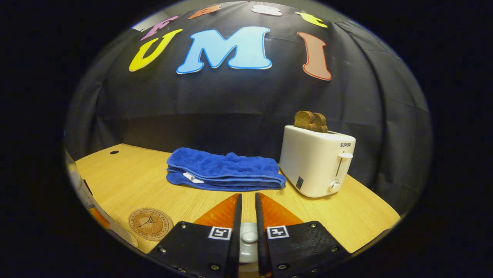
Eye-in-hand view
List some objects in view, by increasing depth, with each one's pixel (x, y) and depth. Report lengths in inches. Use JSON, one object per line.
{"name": "white toaster", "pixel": [317, 164], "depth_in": 8.3}
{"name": "brown bread slice", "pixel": [320, 120], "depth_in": 10.9}
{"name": "brown bread slice", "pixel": [304, 119], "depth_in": 11.8}
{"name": "blue towel", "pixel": [206, 170], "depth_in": 12.0}

